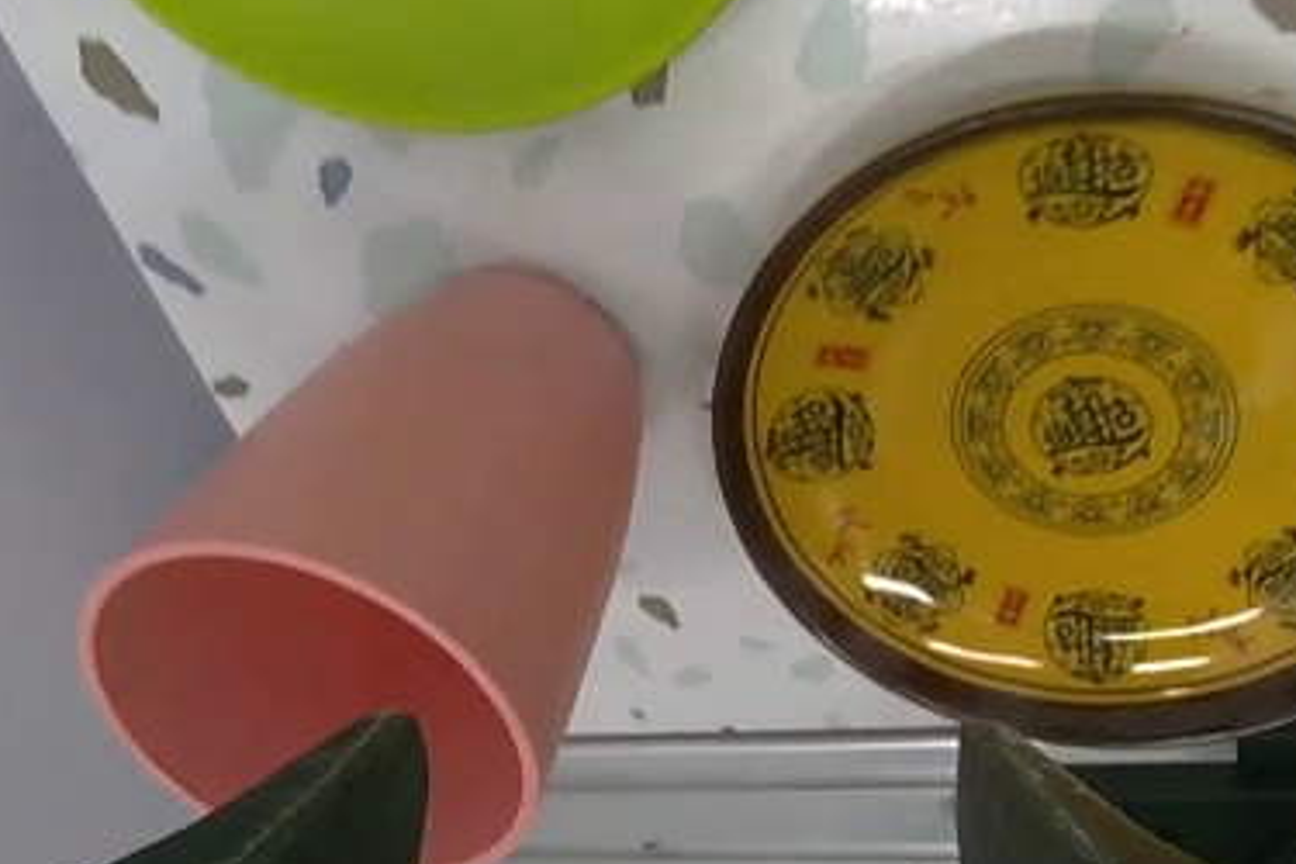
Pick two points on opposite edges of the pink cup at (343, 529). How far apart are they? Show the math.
True size ≈ 6.7 cm
Opposite edges: (201, 483), (598, 614)
Size in the image = √((598 − 201)² + (614 − 483)²) = 418 px
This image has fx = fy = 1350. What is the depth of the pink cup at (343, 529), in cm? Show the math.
Distance from the camera = focal length × true size / size in the image = 1350 × 6.7 / 418 = 21.6 cm
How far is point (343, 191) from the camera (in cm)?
27.5
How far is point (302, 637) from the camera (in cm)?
25.0
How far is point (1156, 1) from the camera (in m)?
0.218
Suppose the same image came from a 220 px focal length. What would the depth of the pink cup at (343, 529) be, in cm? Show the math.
Distance from the camera = focal length × true size / size in the image = 220 × 6.7 / 418 = 3.5 cm
